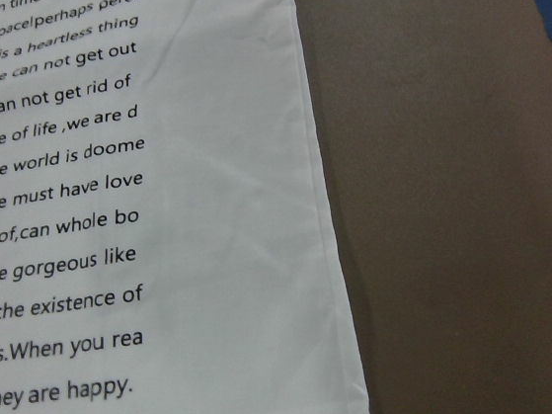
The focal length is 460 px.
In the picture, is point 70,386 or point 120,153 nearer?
point 70,386

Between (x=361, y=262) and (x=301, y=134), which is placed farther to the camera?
(x=301, y=134)

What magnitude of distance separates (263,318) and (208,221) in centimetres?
6.0

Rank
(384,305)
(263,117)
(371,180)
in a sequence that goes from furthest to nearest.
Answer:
(263,117)
(371,180)
(384,305)

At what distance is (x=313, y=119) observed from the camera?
0.257 m

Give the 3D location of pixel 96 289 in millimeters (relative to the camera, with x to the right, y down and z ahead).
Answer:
(-98, 45, 246)

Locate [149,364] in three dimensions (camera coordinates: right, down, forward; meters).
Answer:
(-0.064, 0.079, 0.229)

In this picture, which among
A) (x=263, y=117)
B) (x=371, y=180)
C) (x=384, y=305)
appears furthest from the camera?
(x=263, y=117)

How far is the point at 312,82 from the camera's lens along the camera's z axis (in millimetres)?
266

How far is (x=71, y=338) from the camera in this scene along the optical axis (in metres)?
0.240

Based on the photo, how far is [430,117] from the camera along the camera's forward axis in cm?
24.7

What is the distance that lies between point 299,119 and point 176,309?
4.87 inches

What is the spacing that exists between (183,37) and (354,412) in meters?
0.236

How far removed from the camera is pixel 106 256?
0.827ft

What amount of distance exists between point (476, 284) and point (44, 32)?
31.5 centimetres

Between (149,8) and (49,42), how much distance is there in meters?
0.073

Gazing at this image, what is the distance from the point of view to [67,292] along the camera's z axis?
0.818 ft

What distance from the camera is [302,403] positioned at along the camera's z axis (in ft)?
0.692

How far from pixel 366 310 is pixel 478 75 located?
14.1cm

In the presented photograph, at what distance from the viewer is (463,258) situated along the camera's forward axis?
8.72 inches

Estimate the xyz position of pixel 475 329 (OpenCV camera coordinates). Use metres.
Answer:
(0.091, 0.056, 0.211)

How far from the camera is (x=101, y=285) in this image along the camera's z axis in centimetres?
24.7
